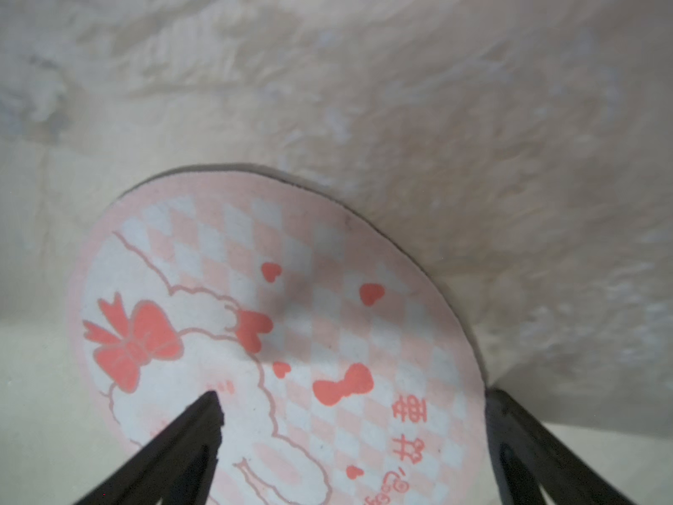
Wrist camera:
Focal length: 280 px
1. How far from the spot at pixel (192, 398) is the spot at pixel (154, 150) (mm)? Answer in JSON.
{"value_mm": 97}
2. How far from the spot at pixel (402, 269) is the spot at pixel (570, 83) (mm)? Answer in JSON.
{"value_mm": 57}
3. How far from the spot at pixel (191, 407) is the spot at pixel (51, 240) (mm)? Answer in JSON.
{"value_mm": 88}
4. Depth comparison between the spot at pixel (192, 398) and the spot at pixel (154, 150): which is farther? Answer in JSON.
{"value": "spot at pixel (192, 398)"}
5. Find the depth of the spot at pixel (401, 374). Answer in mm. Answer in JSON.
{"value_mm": 96}
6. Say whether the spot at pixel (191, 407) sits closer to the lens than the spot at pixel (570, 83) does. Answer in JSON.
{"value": false}
